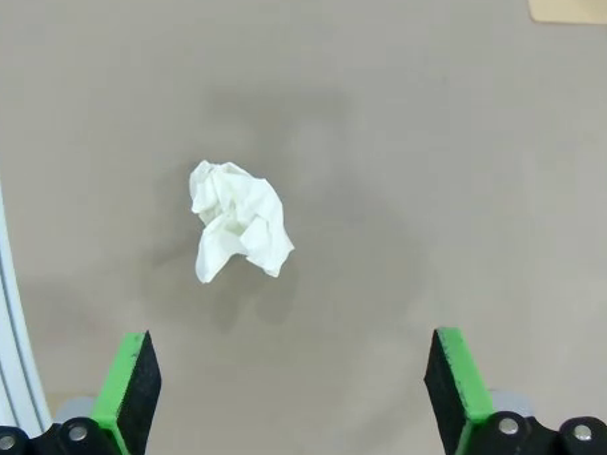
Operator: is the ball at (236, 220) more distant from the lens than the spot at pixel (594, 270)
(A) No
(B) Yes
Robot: A
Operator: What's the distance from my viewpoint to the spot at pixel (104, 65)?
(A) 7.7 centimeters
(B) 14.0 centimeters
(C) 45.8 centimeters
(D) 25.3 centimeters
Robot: D
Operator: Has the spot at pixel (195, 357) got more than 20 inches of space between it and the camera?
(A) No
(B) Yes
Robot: A
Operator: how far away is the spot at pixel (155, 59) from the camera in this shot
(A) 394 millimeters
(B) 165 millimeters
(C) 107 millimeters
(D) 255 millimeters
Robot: D
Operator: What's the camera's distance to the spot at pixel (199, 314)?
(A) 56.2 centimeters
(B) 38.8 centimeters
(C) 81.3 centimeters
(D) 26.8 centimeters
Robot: D
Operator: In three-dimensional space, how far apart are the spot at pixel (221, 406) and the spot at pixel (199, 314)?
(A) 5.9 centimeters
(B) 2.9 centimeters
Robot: A
